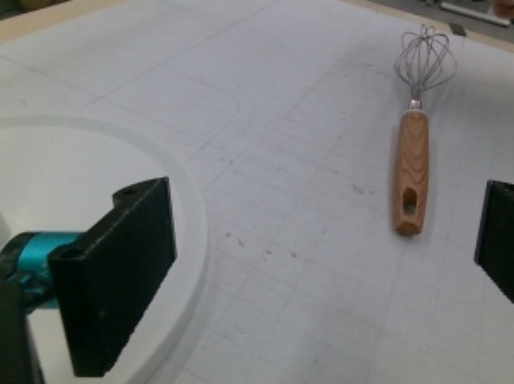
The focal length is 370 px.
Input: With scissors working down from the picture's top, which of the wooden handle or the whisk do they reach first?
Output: The whisk.
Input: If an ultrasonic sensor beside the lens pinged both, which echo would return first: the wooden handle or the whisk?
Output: The wooden handle.
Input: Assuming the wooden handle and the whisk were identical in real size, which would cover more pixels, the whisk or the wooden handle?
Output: The wooden handle.
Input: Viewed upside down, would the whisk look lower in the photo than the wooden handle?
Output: Yes.
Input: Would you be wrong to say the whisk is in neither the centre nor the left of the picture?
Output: No.
